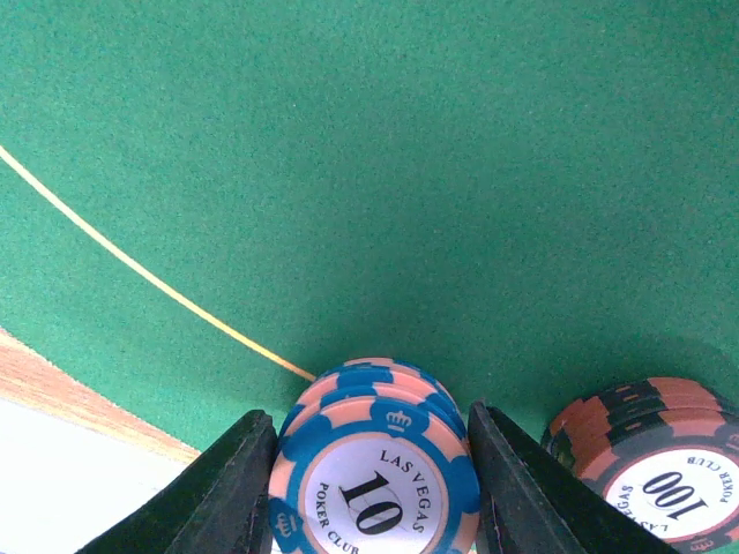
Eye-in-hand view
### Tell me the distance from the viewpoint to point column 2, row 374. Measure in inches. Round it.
Maybe 4 inches.

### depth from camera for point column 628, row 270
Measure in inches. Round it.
Around 3 inches.

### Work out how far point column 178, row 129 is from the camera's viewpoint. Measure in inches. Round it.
About 3 inches.

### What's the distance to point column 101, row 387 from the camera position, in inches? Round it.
It's 4 inches away.

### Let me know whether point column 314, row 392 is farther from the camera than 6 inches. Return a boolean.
false

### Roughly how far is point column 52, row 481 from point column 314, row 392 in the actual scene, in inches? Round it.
The distance is about 4 inches.

